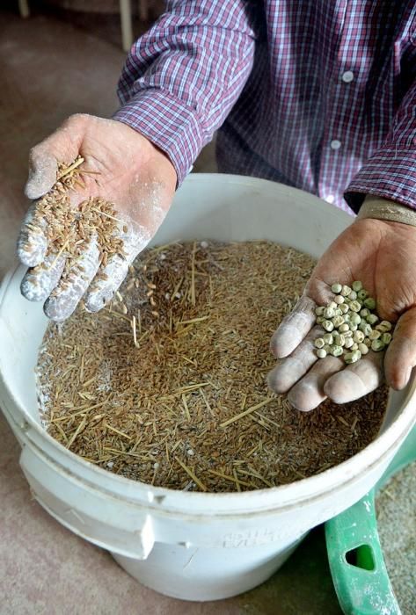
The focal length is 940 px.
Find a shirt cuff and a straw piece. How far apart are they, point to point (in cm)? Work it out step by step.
Shirt cuff: at (165, 126), depth: about 81.7 cm
Straw piece: at (245, 412), depth: about 75.8 cm
Offset in the image plane: about 25.2 cm
Depth offset = 81.7 - 75.8 = 5.9 cm
Total distance = sqrt(offset in the image plane^2 + depth offset^2) = sqrt(25.2^2 + 5.9^2) = 25.9 cm
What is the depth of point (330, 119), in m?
0.911
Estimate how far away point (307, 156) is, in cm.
96.1
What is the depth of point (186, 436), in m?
0.745
